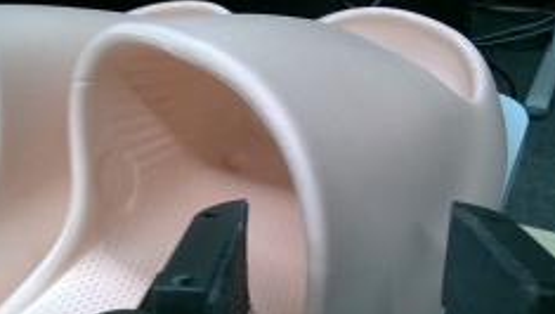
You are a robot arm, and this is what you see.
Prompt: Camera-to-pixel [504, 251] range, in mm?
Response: 77 mm

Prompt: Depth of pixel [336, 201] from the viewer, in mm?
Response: 83 mm

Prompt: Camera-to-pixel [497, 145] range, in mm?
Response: 172 mm

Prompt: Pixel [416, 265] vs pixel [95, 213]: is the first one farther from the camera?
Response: no

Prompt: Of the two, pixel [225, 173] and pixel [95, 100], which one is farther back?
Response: pixel [225, 173]

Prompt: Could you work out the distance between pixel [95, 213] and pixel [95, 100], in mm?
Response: 33 mm

